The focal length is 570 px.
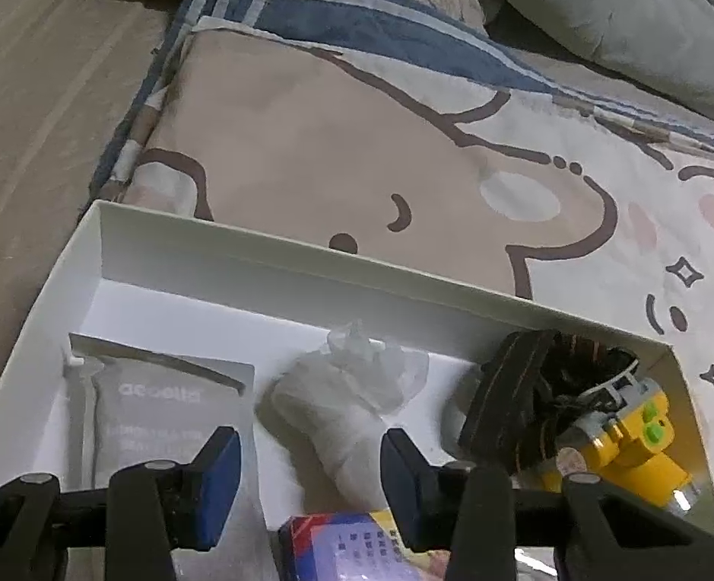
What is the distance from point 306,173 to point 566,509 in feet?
0.971

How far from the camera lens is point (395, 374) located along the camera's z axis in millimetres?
240

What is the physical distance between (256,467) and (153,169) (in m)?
0.173

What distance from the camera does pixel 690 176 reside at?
46.1cm

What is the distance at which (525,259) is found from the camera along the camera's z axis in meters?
0.373

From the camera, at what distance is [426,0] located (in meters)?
0.481

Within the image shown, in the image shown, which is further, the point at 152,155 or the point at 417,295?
the point at 152,155

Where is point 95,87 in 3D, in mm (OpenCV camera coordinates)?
(-197, -158, 386)

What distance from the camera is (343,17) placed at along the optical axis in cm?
45.5

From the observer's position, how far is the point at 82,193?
0.321 m

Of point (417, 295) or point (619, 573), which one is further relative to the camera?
point (417, 295)

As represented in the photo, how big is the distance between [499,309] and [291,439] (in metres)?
0.118

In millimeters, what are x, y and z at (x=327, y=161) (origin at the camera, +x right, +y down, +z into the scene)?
(-19, -85, 369)

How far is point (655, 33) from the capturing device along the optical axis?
580 millimetres

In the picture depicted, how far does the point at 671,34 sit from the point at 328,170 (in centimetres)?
52.5

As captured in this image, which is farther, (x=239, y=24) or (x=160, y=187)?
(x=239, y=24)

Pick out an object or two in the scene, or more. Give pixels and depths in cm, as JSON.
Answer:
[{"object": "grey pouch", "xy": [153, 409], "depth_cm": 20.6}]

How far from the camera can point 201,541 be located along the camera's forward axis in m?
0.098
